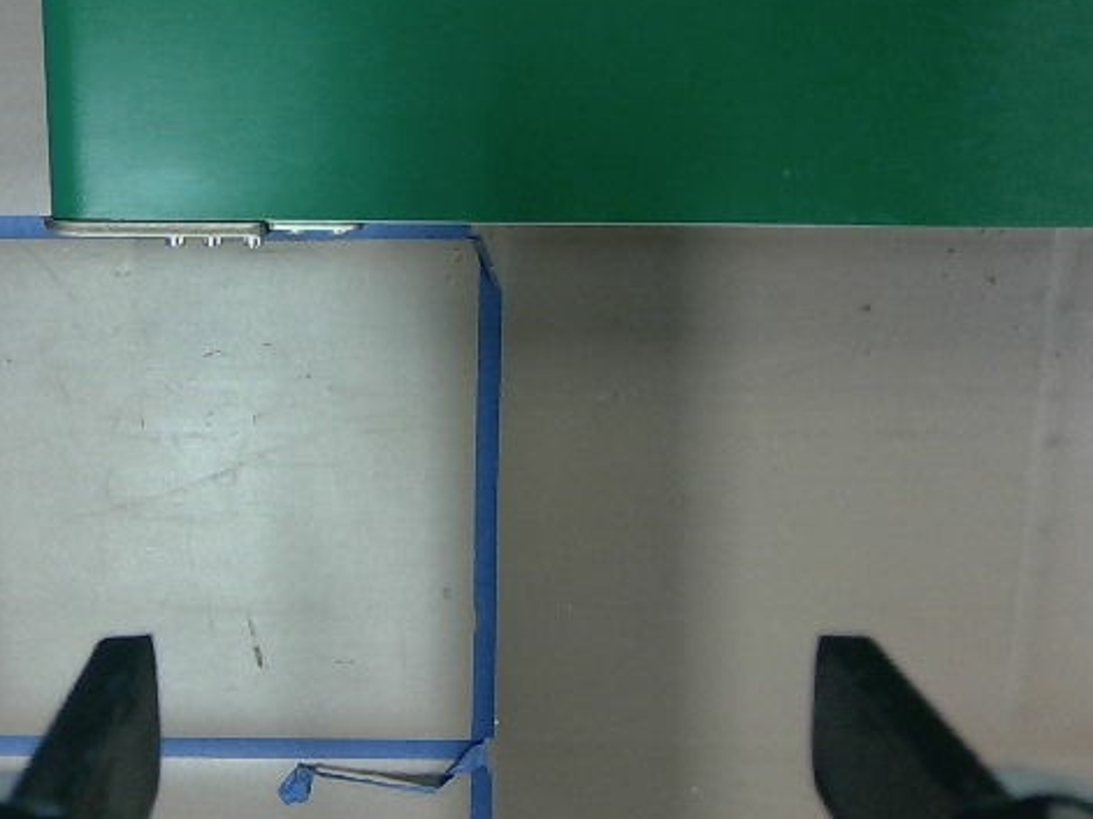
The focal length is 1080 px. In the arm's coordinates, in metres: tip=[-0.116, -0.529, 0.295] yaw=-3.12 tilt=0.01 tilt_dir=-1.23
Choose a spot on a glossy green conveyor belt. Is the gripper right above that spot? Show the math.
Glossy green conveyor belt: at (342, 1)
Going straight down, the gripper lands at: (450, 334)
Gap right in the image ≈ -0.037 m
Gap up in the image ≈ 0.131 m
Image right, in the arm's axes = (cos(yaw), sin(yaw)) = (cos(-3.12), sin(-3.12)) = (-1.000, -0.022)
Image up, in the arm's axes = (-sin(yaw), cos(yaw)) = (0.022, -1.000)
Move = gap right × image right + gap up × image up = -0.037 × (-1.000, -0.022) + 0.131 × (0.022, -1.000) = (0.040, -0.130) m
Target = tip + move = (-0.116, -0.529) + (0.040, -0.130) = (-0.076, -0.659) m
Distance to move = √(0.040² + (-0.130)²) = 0.136 m
Lined up (within 0.02 m)? 0.136 ≥ 0.02, so no
